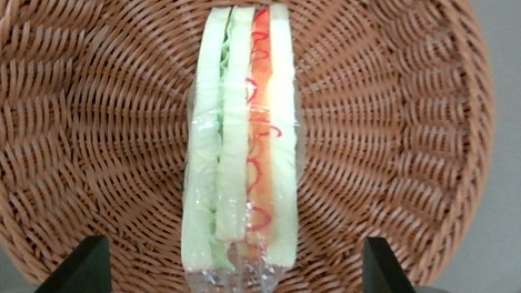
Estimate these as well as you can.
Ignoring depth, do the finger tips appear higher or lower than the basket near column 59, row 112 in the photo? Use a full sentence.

In the photo, the finger tips appear lower than the basket near column 59, row 112.

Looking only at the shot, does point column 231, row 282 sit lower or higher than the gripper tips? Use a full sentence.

Point column 231, row 282 is lower in the shot.

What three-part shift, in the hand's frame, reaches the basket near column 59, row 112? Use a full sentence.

Getting the fingertips onto the basket requires moving 122 mm to the left, 29 mm up and 115 mm forward.

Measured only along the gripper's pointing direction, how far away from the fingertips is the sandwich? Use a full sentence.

In the gripper's forward direction, the gap from the tips to the sandwich measures 37 mm.

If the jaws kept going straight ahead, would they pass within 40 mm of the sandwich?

yep

